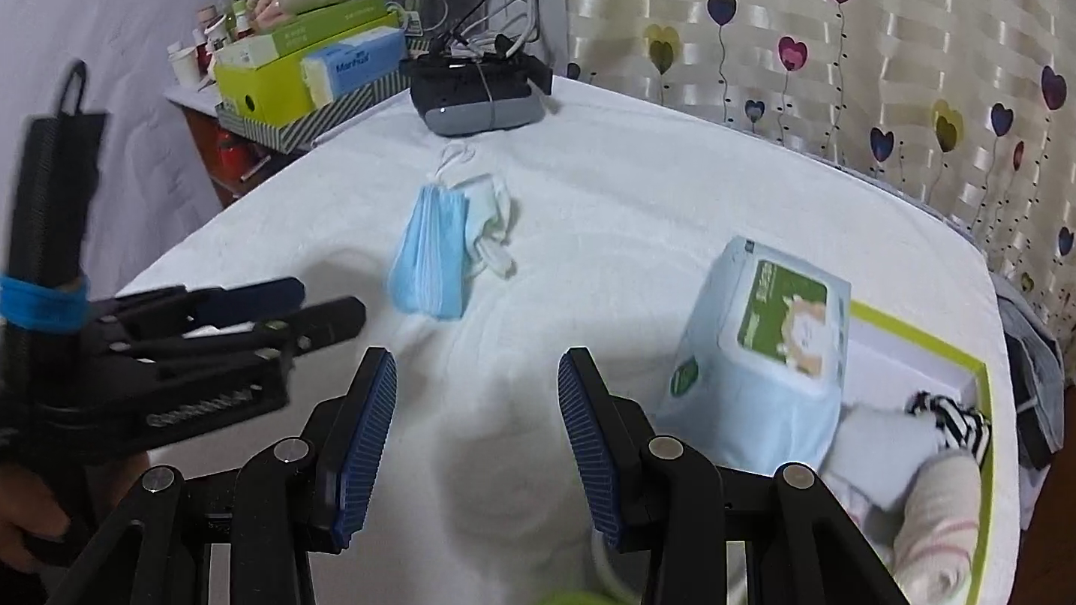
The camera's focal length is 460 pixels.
Which way does the lime-green shallow box at (273, 94) travel if it's shoved inward, toward the photo's middle, left or right?

right

Which half of the photo, right or left, would you crop off to get rid of the part of the lime-green shallow box at (273, 94)?

left

